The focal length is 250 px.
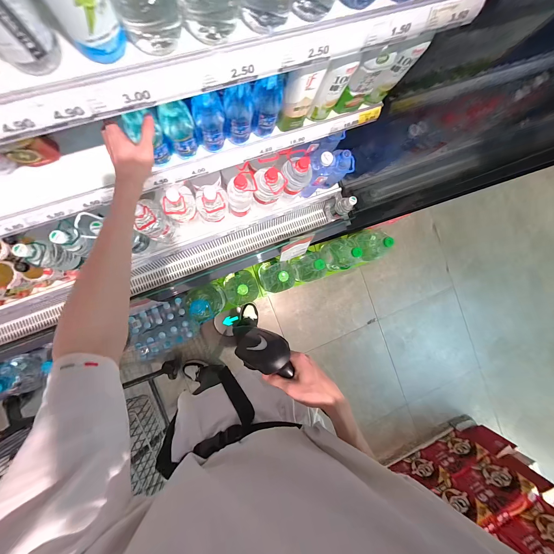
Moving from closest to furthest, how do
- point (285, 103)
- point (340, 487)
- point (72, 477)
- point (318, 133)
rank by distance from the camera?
point (72, 477) → point (340, 487) → point (285, 103) → point (318, 133)

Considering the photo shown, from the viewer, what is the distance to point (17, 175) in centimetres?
65.8

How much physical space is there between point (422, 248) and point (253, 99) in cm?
155.4

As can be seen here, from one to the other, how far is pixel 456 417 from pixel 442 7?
2.132 m

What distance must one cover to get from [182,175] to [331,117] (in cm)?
42.4

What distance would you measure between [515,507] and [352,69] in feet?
6.248

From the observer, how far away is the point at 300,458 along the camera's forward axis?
348 mm

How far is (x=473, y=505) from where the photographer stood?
3.927 ft

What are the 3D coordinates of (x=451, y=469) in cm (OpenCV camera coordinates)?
(96.8, 106.4, 137.1)

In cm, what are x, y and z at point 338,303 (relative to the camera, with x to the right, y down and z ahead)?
(38.2, 16.5, 153.4)

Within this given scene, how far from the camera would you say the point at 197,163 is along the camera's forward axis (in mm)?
626

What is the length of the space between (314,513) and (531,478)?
1809mm

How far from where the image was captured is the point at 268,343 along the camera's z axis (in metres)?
0.424

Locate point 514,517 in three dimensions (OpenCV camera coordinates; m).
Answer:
(1.096, 1.111, 1.142)

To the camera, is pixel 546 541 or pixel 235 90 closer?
pixel 235 90

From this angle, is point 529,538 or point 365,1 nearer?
point 365,1

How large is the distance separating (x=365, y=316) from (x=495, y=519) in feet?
3.466

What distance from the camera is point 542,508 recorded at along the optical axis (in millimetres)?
1166

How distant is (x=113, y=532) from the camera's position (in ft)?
0.674

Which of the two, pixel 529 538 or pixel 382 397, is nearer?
pixel 529 538

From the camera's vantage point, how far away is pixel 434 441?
59.00 inches

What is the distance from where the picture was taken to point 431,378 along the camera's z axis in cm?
170.1

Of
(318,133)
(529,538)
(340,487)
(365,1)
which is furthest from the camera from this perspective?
(529,538)
